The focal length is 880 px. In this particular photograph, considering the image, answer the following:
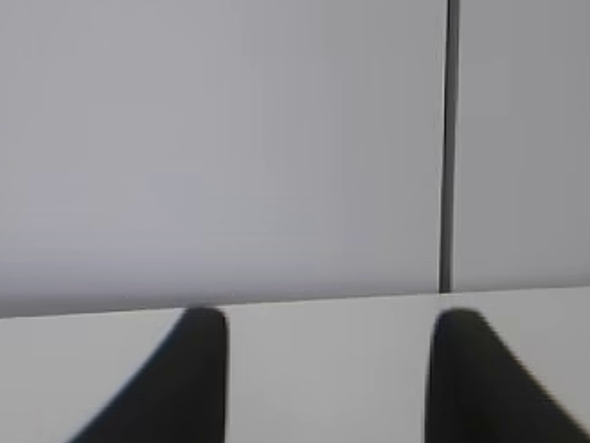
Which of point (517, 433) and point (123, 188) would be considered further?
point (123, 188)

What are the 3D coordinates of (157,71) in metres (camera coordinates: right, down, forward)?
(-0.085, -0.092, 0.541)

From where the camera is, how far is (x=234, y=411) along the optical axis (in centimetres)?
52.7

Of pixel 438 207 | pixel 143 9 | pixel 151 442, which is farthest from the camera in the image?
pixel 438 207

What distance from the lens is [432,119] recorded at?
56.4 cm

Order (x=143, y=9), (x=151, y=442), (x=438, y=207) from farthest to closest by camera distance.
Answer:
(x=438, y=207)
(x=143, y=9)
(x=151, y=442)

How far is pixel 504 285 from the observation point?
2.069ft

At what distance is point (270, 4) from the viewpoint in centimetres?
52.1

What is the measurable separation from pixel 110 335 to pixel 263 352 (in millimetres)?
102

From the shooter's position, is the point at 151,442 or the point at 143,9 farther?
the point at 143,9

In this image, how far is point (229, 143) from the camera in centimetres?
56.9

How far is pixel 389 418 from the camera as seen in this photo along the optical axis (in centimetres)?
51.7

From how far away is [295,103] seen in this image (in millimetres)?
555

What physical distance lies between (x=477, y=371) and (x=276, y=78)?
45.9cm

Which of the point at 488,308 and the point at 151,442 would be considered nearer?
the point at 151,442

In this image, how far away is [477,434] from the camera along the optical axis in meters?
0.094

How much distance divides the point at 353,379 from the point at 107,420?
465 mm

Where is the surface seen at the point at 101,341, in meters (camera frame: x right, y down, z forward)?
(-0.124, 0.075, 0.586)

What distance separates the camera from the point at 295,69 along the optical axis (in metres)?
0.543

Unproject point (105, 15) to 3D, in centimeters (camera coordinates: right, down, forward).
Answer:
(-11.3, -12.3, 52.1)

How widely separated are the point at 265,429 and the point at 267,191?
15.4cm

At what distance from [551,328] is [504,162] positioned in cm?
11.0

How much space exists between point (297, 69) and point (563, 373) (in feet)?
0.802
